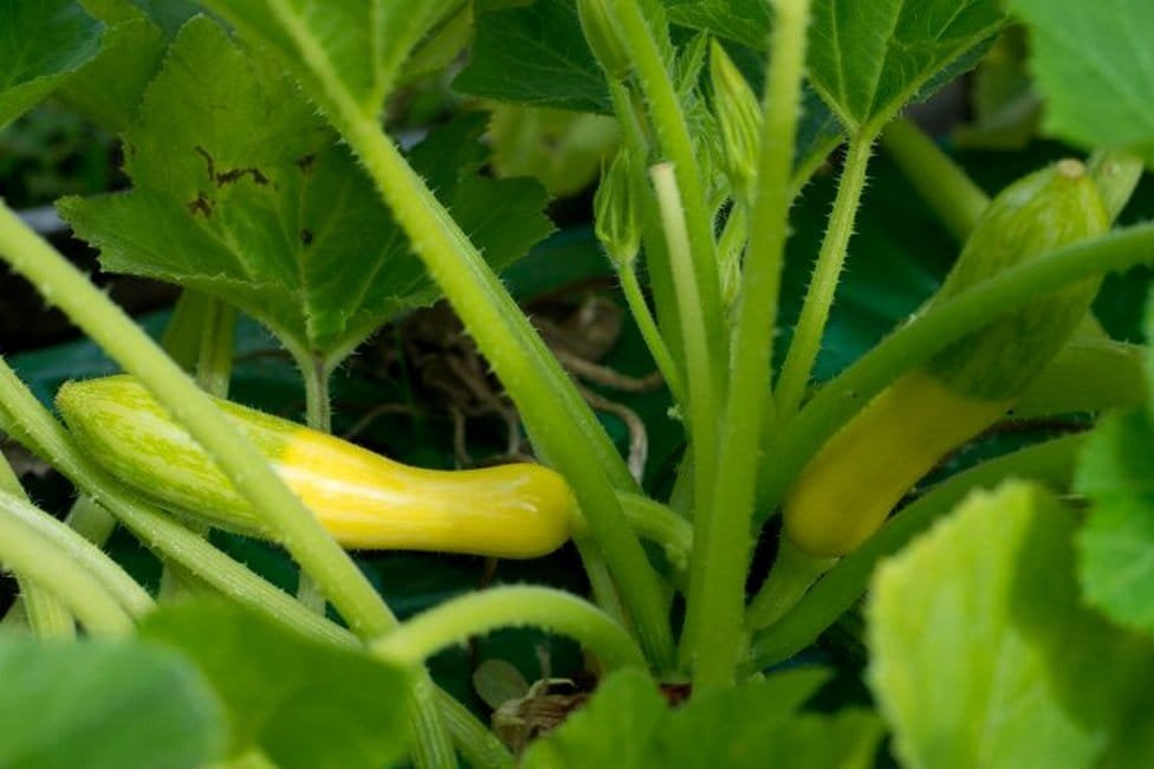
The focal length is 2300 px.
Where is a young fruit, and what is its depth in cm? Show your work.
Location: (322, 479)
Endpoints: (63, 415), (570, 532)
Span in pixels = sqrt((570 - 63)^2 + (532 - 415)^2) = 520 px
True span: about 16.4 cm
Depth = focal length * true span / span in pixels = 2300 * 16.4 / 520 = 72.5 cm
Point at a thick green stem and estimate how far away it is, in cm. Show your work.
Location: (526, 380)
Endpoints: (351, 110), (668, 659)
Span in pixels = sqrt((668 - 351)^2 + (659 - 110)^2) = 634 px
True span: about 19.1 cm
Depth = focal length * true span / span in pixels = 2300 * 19.1 / 634 = 69.3 cm
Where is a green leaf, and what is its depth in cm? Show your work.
Location: (277, 202)
Endpoints: (128, 156), (518, 256)
Span in pixels = sqrt((518 - 128)^2 + (256 - 156)^2) = 403 px
True span: about 14.5 cm
Depth = focal length * true span / span in pixels = 2300 * 14.5 / 403 = 82.8 cm
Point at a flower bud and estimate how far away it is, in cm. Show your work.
Location: (736, 121)
Endpoints: (714, 40), (749, 198)
Span in pixels = sqrt((749 - 714)^2 + (198 - 40)^2) = 162 px
True span: about 4.9 cm
Depth = focal length * true span / span in pixels = 2300 * 4.9 / 162 = 69.6 cm
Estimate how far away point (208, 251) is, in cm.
82.6
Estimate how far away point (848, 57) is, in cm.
75.0
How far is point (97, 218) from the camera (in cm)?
80.1
